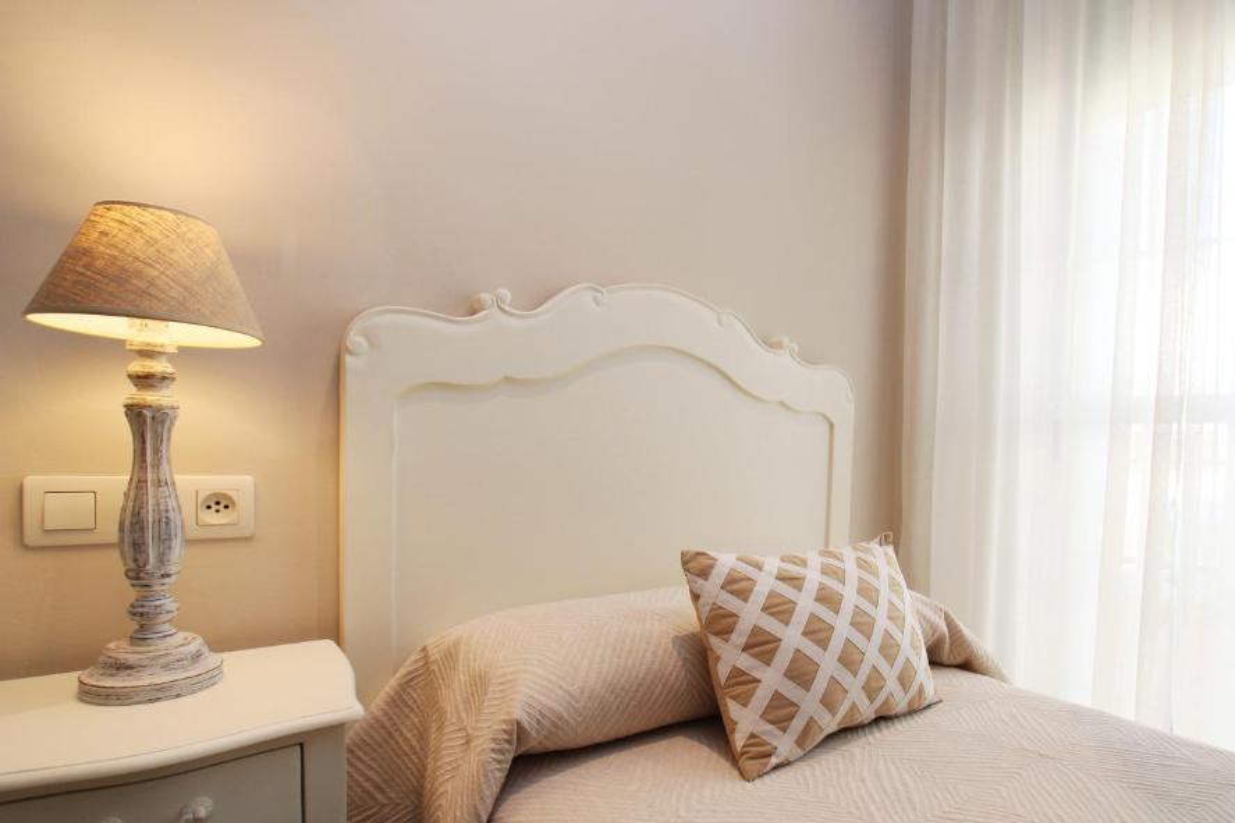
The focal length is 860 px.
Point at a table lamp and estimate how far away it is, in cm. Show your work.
Pixel: (153, 320)
Edges: (144, 205), (153, 698)
Apparent span = √((153 − 144)² + (698 − 205)²) = 493 px
Actual span ≈ 50.4 cm
Depth = focal length × actual span ÷ apparent span = 860 × 50.4 ÷ 493 = 87.9 cm
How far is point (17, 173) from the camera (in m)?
0.95
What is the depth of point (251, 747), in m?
0.83
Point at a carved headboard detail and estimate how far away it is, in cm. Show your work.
Pixel: (568, 456)
Edges: (345, 502), (850, 400)
Apparent span = √((850 − 345)² + (502 − 400)²) = 515 px
Actual span ≈ 77.6 cm
Depth = focal length × actual span ÷ apparent span = 860 × 77.6 ÷ 515 = 129.6 cm
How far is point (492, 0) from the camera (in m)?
1.25
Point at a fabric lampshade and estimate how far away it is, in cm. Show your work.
Pixel: (146, 281)
Edges: (53, 266), (247, 298)
Apparent span = √((247 − 53)² + (298 − 266)²) = 197 px
Actual span ≈ 19.1 cm
Depth = focal length × actual span ÷ apparent span = 860 × 19.1 ÷ 197 = 83.4 cm
